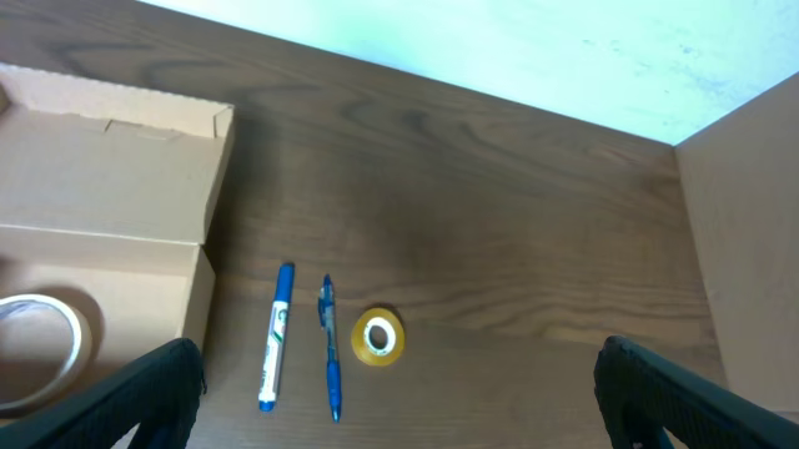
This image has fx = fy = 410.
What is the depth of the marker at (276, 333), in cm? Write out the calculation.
True span ≈ 14.4 cm
Edge pixels: (265, 412), (286, 264)
Apparent span = √((286 − 265)² + (412 − 264)²) = 149 px
Distance from the camera = focal length × true span ÷ apparent span = 410 × 14.4 ÷ 149 = 39.6 cm
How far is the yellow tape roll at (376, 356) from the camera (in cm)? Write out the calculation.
True span ≈ 5.8 cm
Edge pixels: (377, 308), (377, 366)
Apparent span = 366 − 308 = 58 px
Distance from the camera = focal length × true span ÷ apparent span = 410 × 5.8 ÷ 58 = 41.0 cm
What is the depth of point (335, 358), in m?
0.412
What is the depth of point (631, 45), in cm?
51.3
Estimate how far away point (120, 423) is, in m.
0.069
